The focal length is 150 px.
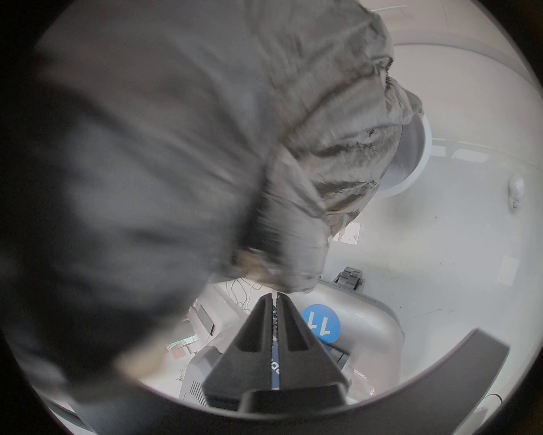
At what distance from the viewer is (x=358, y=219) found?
1.514 feet
